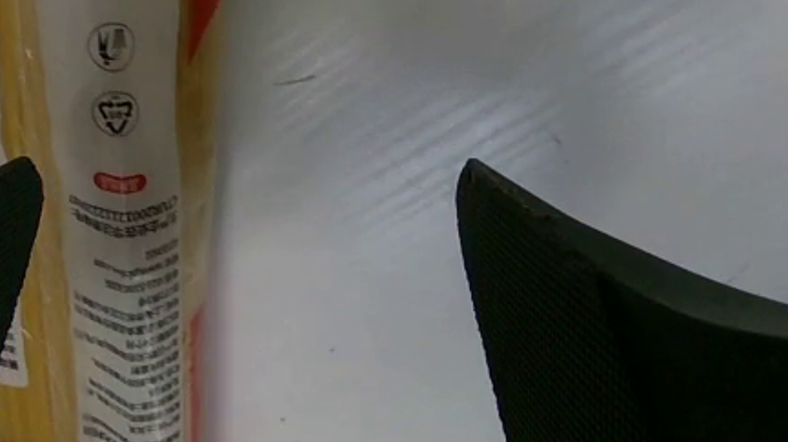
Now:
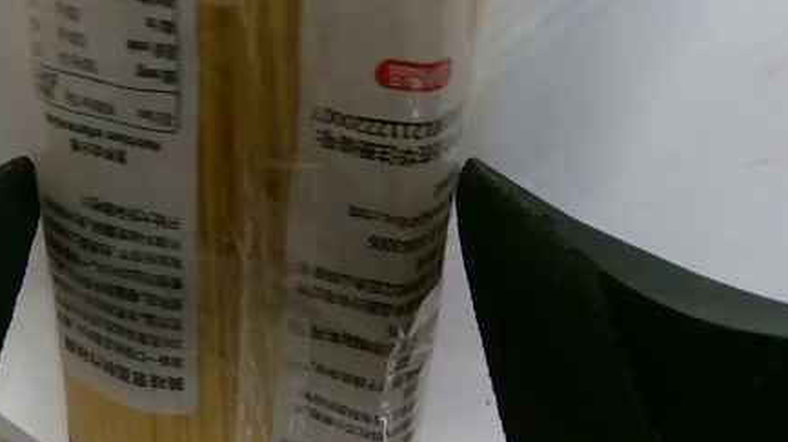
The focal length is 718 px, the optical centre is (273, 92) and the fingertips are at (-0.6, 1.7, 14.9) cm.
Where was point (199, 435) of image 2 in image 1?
[31, 403]
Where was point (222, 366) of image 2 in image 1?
[39, 355]
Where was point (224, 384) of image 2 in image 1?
[42, 368]
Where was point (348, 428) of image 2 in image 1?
[117, 409]
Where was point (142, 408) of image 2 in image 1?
out of view
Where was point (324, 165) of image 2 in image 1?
[78, 231]
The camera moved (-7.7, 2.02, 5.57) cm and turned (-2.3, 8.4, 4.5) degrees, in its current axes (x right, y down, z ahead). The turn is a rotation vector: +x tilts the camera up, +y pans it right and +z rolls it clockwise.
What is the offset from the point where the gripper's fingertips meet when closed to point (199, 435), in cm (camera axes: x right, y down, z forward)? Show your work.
Same point in image 1: (31, 403)
Lens distortion: small
Corrected for the turn = (31, 403) rotated by (2.3, -8.4, -4.5) degrees = (-62, 410)
Disparity in x = -62 - 199 = -261 px
Pixels from centre = -62 - 273 = -335 px
Depth = (focal length * move right - pixels from centre * move ahead) / disparity = (718 * (-7.7) - (-335) * 5.57) / (-261) = (-5528.6 - (-1865.95)) / (-261) = -3662.65 / (-261) = 14.0 cm
Right of the camera = (x - centre x) * depth / focal length = (199 - 273) * 14.0 / 718 = -1.4 cm
Down from the camera = (y - centre y) * depth / focal length = (435 - 92) * 14.0 / 718 = 6.7 cm
From the fingertips = (right, down, depth) - fingertips = (-1.4, 6.7, 14.0) - (-0.6, 1.7, 14.9) = (-0.8, 5.0, -0.9) cm
Would closing now pinch that exact spot? no
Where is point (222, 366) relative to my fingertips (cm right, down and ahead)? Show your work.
Same point in image 1: (39, 355)
Lens distortion: small
Corrected for the turn = (39, 355) rotated by (2.3, -8.4, -4.5) degrees = (-58, 360)
Disparity in x = -58 - 222 = -280 px
Pixels from centre = -58 - 273 = -331 px
Depth = (focal length * move right - pixels from centre * move ahead) / disparity = (718 * (-7.7) - (-331) * 5.57) / (-280) = (-5528.6 - (-1843.67)) / (-280) = -3684.93 / (-280) = 13.2 cm
Right of the camera = (x - centre x) * depth / focal length = (222 - 273) * 13.2 / 718 = -0.9 cm
Down from the camera = (y - centre y) * depth / focal length = (366 - 92) * 13.2 / 718 = 5.0 cm
From the fingertips = (right, down, depth) - fingertips = (-0.9, 5.0, 13.2) - (-0.6, 1.7, 14.9) = (-0.3, 3.3, -1.7) cm
Would closing now pinch that exact spot? maybe
